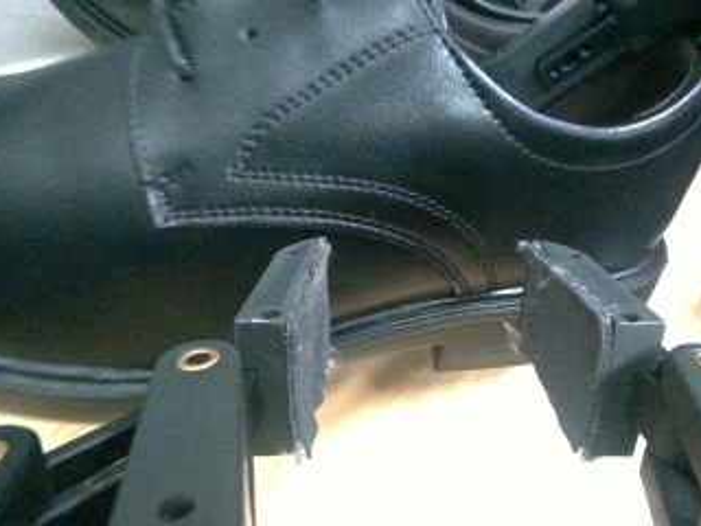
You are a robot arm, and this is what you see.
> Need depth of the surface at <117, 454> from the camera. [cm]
6.7
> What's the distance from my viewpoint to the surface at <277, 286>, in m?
0.083
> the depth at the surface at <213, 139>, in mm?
128
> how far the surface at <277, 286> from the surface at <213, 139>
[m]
0.063
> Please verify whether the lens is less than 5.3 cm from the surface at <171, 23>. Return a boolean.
False
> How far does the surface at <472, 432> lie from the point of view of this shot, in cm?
18.7
